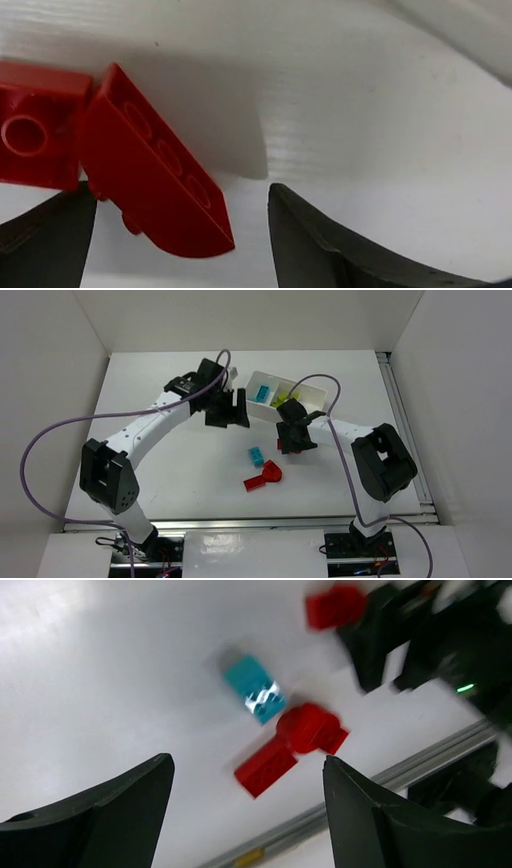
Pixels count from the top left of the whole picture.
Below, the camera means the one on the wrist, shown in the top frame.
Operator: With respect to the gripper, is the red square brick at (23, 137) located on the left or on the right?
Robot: left
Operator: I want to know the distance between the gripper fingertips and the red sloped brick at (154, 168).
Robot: 34 mm
